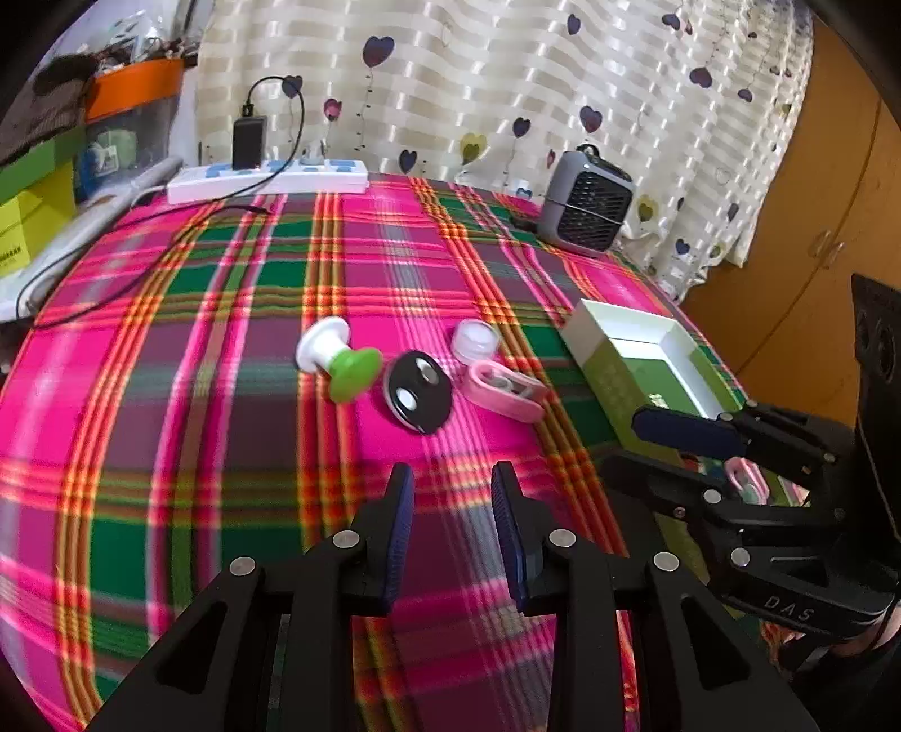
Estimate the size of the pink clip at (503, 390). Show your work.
Actual size ≈ 4.8 cm
Endpoints: (463, 374), (543, 407)
Apparent size = √((543 - 463)² + (407 - 374)²) = 87 px
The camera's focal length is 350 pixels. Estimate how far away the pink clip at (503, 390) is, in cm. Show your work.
Depth = focal length · actual size / apparent size = 350 · 4.8 / 87 = 19.3 cm
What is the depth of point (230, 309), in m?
0.19
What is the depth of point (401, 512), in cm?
9.7
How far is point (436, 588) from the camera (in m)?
0.12
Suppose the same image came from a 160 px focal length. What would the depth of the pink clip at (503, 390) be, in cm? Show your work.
Depth = focal length · actual size / apparent size = 160 · 4.8 / 87 = 8.8 cm
